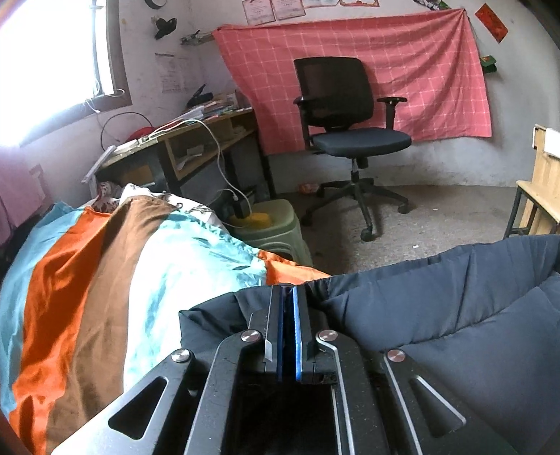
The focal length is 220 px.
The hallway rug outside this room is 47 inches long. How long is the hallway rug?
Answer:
47 inches
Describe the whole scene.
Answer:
A gripper is held over some puffy fabric and a striped cloth in a room with pale walls. Behind them are a swivel chair, a messy desk near a bright window, and a large checked cloth hanging on the wall.
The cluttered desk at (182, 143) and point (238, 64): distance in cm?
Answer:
94.1
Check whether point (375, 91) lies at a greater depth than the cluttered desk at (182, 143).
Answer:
Yes.
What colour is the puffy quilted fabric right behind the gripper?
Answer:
It is dark navy blue.
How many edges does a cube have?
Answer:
Twelve edges
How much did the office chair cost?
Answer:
Can't tell from the photo.
